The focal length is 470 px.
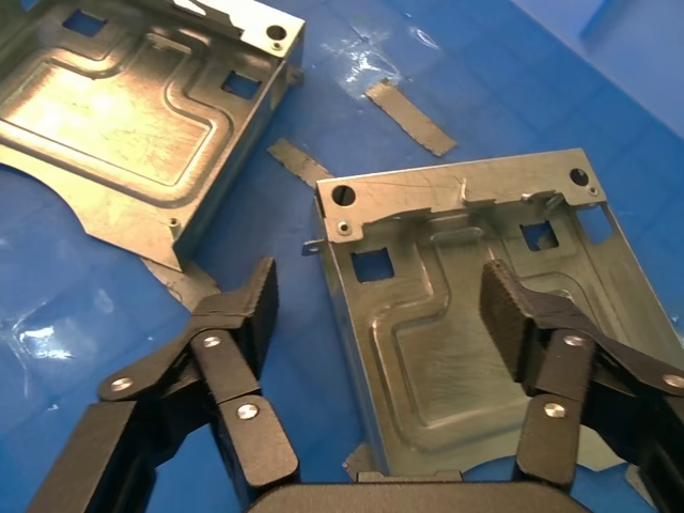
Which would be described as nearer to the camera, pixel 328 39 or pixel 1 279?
pixel 1 279

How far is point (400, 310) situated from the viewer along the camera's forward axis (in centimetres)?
20.6

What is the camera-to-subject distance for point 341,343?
0.695 ft

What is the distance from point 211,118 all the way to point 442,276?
0.461ft

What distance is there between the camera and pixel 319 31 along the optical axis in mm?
284

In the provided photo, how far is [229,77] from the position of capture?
0.249 meters

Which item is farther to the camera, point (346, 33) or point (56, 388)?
point (346, 33)

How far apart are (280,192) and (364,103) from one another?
7.8cm

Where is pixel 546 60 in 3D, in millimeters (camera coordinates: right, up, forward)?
(137, 131, 307)

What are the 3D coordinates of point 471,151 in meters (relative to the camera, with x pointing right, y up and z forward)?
(0.075, 0.061, 0.267)

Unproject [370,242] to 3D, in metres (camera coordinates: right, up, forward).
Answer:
(0.013, 0.007, 0.217)

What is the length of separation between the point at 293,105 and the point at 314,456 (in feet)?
0.597

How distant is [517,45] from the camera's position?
308mm

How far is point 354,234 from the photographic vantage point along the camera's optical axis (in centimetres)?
19.5

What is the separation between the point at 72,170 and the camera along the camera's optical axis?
8.71 inches

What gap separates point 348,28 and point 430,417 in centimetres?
23.2

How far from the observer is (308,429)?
0.196 m

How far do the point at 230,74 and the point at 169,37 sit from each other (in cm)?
3.9

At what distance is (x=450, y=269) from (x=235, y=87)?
148mm

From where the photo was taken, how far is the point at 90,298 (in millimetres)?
205

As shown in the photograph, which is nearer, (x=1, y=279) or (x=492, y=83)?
(x=1, y=279)
